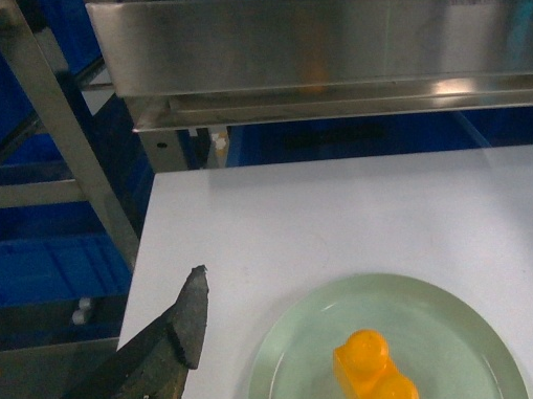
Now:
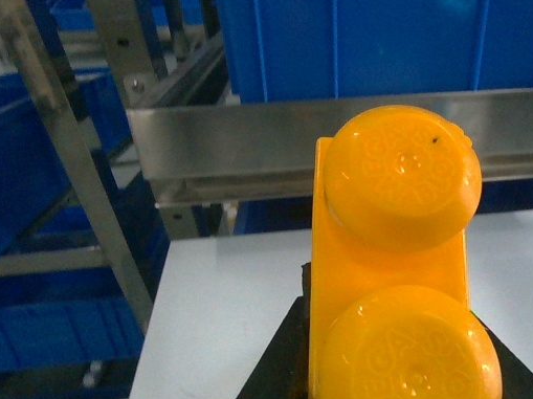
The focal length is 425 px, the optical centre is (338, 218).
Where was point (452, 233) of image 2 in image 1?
moved
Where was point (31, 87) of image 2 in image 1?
out of view
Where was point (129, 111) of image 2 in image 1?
[90, 6]
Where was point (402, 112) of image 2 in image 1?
moved
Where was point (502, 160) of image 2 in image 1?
out of view
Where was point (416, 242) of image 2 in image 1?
moved
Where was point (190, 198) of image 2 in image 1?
[175, 122]
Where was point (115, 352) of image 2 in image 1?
[104, 290]
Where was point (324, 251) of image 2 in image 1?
moved
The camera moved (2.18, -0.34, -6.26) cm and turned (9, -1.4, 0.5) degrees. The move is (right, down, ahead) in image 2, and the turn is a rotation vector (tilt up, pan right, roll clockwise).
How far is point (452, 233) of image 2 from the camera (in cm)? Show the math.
In image 1: it moved, so can't triangulate
Estimated depth ≈ 7.1 cm
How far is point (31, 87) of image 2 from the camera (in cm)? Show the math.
In image 1: out of view, so can't triangulate
Estimated depth ≈ 44.9 cm
